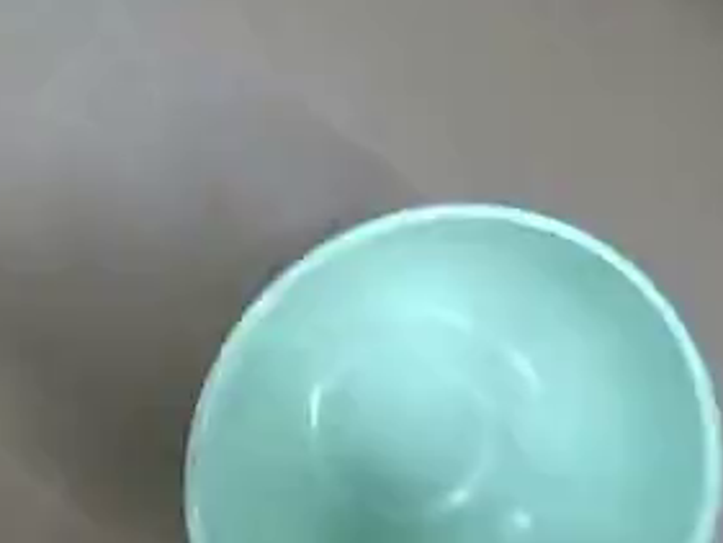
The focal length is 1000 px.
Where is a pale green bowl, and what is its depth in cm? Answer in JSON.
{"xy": [456, 410], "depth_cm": 27.0}
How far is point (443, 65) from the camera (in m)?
0.265
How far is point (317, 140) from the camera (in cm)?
26.2
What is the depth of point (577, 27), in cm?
26.9
